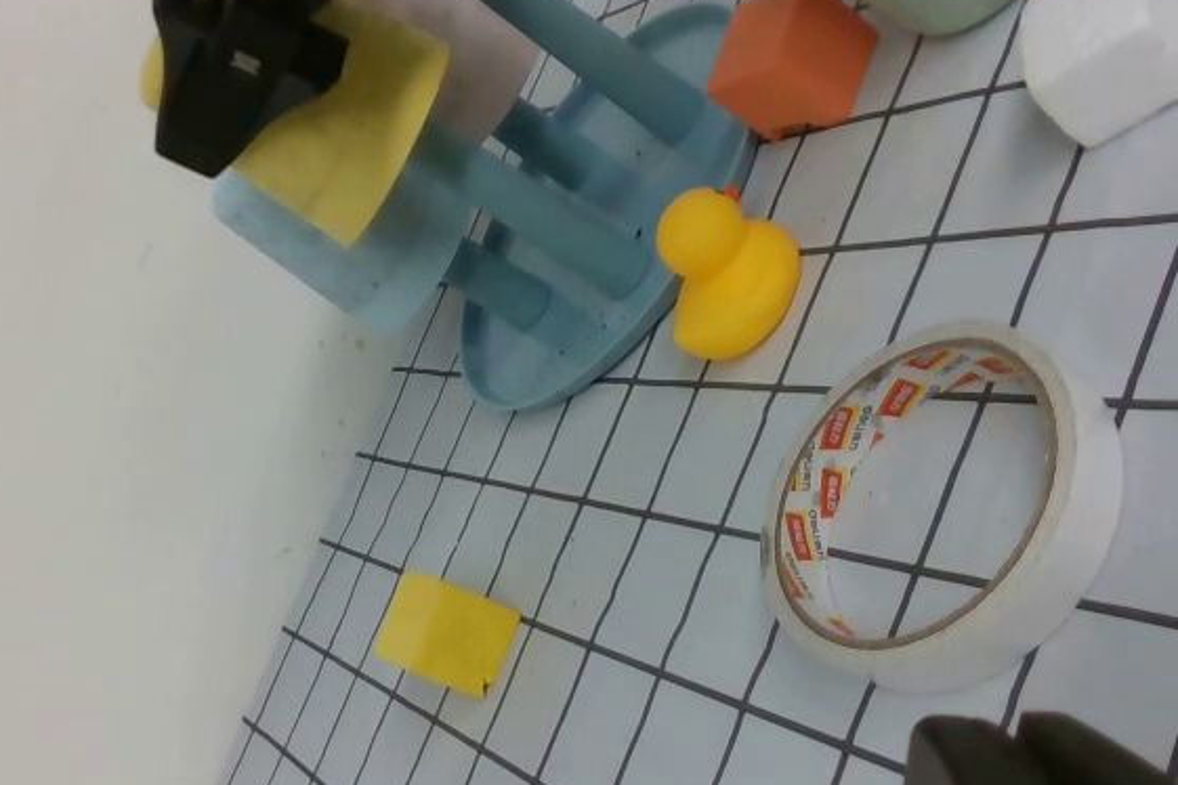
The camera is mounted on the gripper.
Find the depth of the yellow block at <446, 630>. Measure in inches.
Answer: 18.1 in
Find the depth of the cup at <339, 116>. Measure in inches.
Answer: 16.0 in
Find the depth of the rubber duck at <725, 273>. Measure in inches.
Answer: 16.3 in
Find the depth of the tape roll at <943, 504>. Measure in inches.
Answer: 12.9 in
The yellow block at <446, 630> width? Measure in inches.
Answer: 1.9 in
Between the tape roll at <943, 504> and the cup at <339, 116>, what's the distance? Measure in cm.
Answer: 22.0 cm
